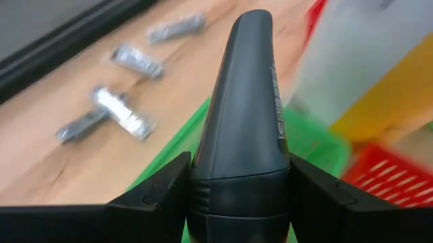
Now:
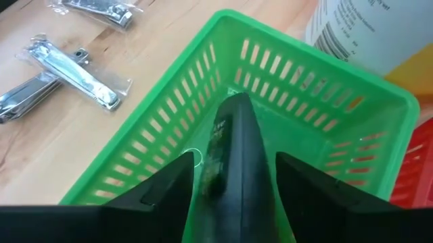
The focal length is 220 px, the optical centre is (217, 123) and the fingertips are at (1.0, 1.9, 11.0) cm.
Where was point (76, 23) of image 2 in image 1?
[121, 72]
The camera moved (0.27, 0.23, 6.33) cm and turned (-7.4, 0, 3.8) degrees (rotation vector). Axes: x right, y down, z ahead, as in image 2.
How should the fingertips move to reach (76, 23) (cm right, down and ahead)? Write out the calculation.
Match in image 1: (121, 72)
Lens distortion: small
Without the rotation = (121, 72) rotated by (7.4, 0, -3.8) degrees = (113, 48)
Shift in x = 113 - 76 = 37 px
Pixels from centre = 113 - 217 = -104 px
Depth = (focal length * move right - pixels from centre * move ahead) / shift = (220 * 0.27 - (-104) * 6.33) / 37 = (59.4 - (-658.32)) / 37 = 717.72 / 37 = 19.4 cm
Right of the camera: about -12.6 cm
Down from the camera: about -9.0 cm
From the fingertips = (right, down, depth) - fingertips = (-12.6, -9.0, 19.4) - (1.0, 1.9, 11.0) = (-13.6, -10.9, 8.4) cm
Would the fingertips close on that exact spot? no
